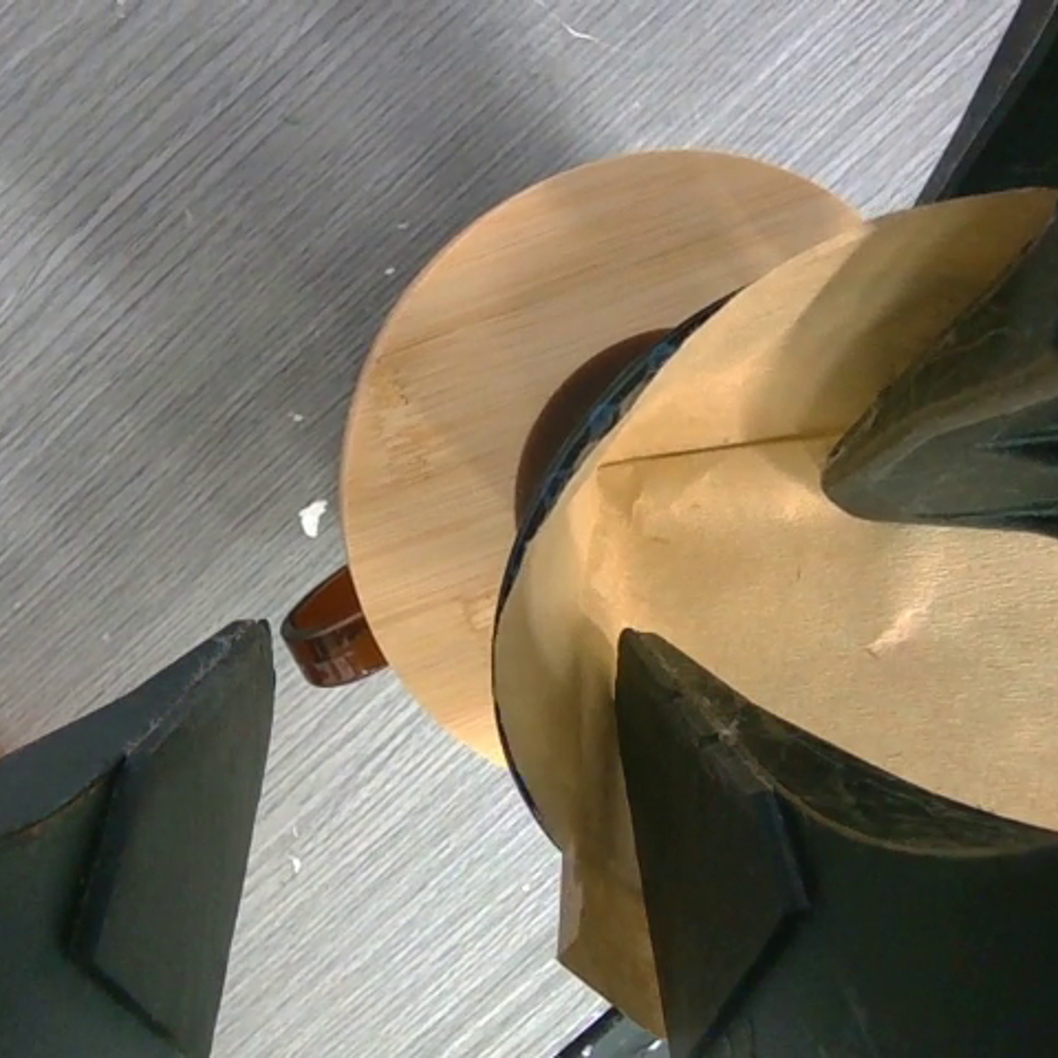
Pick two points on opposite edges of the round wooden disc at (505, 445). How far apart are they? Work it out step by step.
Physical span ≈ 10.0 cm
Opposite edges: (378, 637), (701, 153)
Apparent span = √((701 − 378)² + (637 − 153)²) = 582 px
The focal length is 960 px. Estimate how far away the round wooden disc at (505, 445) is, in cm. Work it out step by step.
Distance from the camera = focal length × physical span / apparent span = 960 × 10.0 / 582 = 16.5 cm
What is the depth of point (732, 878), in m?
0.087
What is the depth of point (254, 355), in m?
0.246
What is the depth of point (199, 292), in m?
0.239
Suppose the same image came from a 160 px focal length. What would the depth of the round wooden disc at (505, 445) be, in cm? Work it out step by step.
Distance from the camera = focal length × physical span / apparent span = 160 × 10.0 / 582 = 2.7 cm
